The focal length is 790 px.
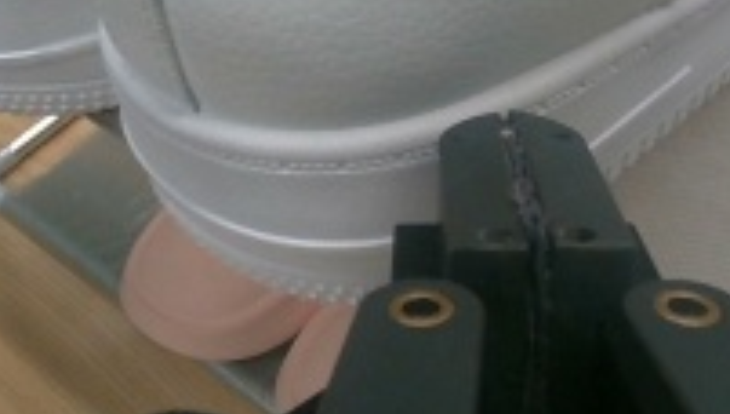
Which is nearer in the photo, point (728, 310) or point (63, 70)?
point (728, 310)

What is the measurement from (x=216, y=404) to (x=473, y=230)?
277 millimetres

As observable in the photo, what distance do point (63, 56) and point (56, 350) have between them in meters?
0.244

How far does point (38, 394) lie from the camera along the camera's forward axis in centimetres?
35.5

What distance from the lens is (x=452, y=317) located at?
7.0 centimetres

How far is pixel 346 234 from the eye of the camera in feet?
0.437

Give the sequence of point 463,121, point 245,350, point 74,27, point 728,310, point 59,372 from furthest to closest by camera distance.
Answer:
point 59,372
point 245,350
point 74,27
point 463,121
point 728,310

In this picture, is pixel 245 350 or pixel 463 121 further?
pixel 245 350

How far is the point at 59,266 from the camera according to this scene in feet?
1.293

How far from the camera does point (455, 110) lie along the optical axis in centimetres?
10.9

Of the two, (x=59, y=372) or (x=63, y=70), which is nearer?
(x=63, y=70)

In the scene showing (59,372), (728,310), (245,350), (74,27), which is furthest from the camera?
(59,372)

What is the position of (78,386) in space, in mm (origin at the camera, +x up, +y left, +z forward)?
(-75, 120, 354)

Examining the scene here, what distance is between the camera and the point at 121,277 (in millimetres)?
376

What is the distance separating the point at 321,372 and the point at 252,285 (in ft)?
0.164

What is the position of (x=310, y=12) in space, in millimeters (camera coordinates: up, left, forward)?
(27, 7, 107)

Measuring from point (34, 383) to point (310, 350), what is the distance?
13.2cm

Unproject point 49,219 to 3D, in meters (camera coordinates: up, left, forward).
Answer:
(-0.005, 0.154, 0.405)

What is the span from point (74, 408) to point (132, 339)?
3.5 centimetres

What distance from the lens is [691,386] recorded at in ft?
0.197

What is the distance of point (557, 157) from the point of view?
0.093 metres

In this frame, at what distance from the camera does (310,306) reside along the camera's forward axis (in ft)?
1.066

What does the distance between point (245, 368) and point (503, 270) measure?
0.271 metres
